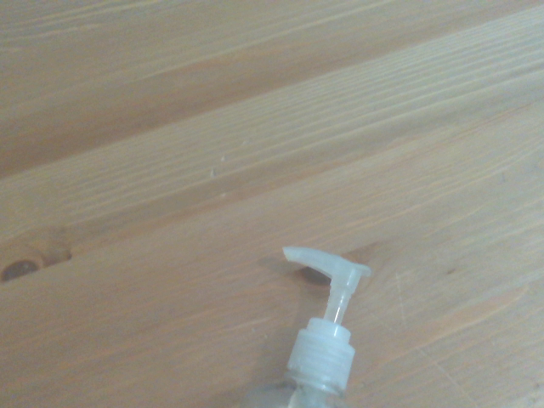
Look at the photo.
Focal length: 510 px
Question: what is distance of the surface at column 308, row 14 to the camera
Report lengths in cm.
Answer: 32.9 cm, roughly.

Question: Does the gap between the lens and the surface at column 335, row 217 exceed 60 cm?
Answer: no

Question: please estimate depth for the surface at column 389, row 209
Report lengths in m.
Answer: The depth is 0.277 m.

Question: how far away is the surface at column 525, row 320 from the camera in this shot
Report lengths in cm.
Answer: About 25.6 cm from the camera.

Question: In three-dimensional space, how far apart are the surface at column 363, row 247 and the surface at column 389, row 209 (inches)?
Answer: It's about 1.1 in.

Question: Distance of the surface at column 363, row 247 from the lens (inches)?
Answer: Looks like 10.6 in.

